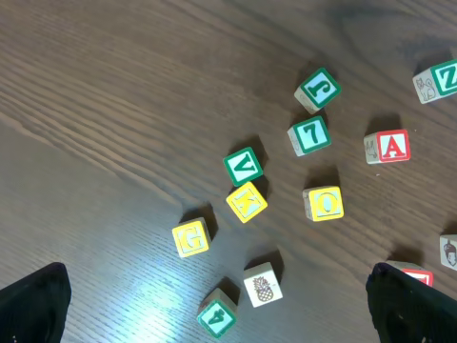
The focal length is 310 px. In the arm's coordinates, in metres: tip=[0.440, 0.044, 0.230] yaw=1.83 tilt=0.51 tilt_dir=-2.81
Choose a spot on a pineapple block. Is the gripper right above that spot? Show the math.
Pineapple block: at (261, 281)
Going straight down, the gripper lands at: (223, 214)
Offset right in the picture ≈ 0.038 m
Offset up in the picture ≈ -0.061 m
Picture right, in the arm's axes = (cos(yaw), sin(yaw)) = (cos(1.83), sin(1.83)) = (-0.256, 0.967)
Picture up, in the arm's axes = (-sin(yaw), cos(yaw)) = (-0.967, -0.256)
Move = offset right × picture right + offset up × picture up = 0.038 × (-0.256, 0.967) + (-0.061) × (-0.967, -0.256) = (0.049, 0.052) m
Target = tip + move = (0.440, 0.044) + (0.049, 0.052) = (0.489, 0.096) m
Length of the move = √(0.049² + 0.052²) = 0.071 m
Lined up (within 0.02 m)? 0.071 ≥ 0.02, so no
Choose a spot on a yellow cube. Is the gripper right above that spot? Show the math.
Yellow cube: at (248, 204)
Going straight down, the gripper lands at: (223, 214)
Offset right in the picture ≈ 0.024 m
Offset up in the picture ≈ 0.013 m
Picture right, in the arm's axes = (cos(yaw), sin(yaw)) = (cos(1.83), sin(1.83)) = (-0.256, 0.967)
Picture up, in the arm's axes = (-sin(yaw), cos(yaw)) = (-0.967, -0.256)
Move = offset right × picture right + offset up × picture up = 0.024 × (-0.256, 0.967) + 0.013 × (-0.967, -0.256) = (-0.019, 0.020) m
Target = tip + move = (0.440, 0.044) + (-0.019, 0.020) = (0.421, 0.064) m
Length of the move = √((-0.019)² + 0.020²) = 0.028 m
Lined up (within 0.02 m)? 0.028 ≥ 0.02, so no
